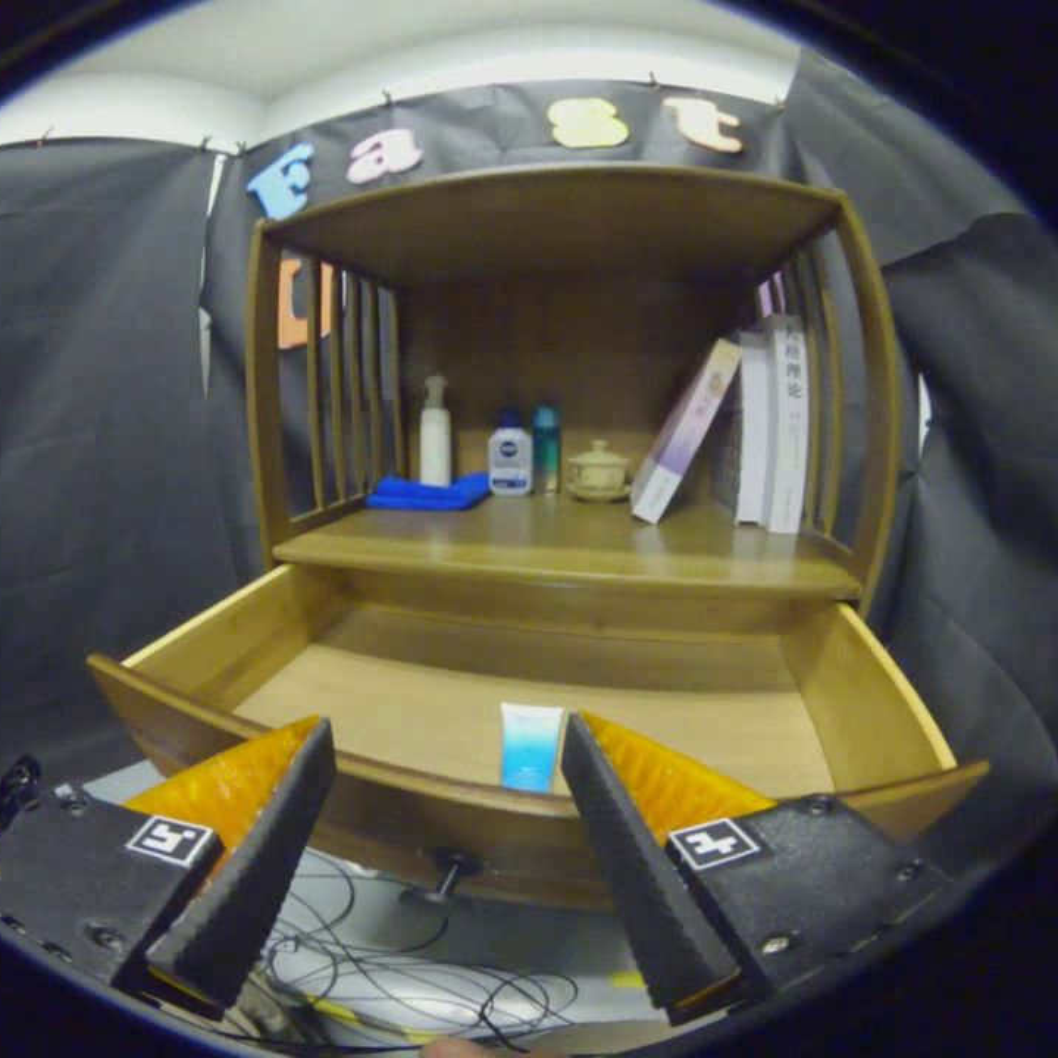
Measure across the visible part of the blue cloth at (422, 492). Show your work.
Physical span ≈ 15.6 cm
Opposite edges: (370, 494), (488, 490)
Span in pixels = sqrt((488 - 370)^2 + (494 - 490)^2) = 118 px
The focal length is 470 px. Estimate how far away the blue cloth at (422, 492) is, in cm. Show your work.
Depth = focal length * physical span / span in pixels = 470 * 15.6 / 118 = 62.1 cm
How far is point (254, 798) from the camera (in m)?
0.088
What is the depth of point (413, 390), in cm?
70.7
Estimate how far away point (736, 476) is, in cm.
46.4
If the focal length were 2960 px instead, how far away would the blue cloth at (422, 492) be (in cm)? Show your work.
Depth = focal length * physical span / span in pixels = 2960 * 15.6 / 118 = 391.3 cm
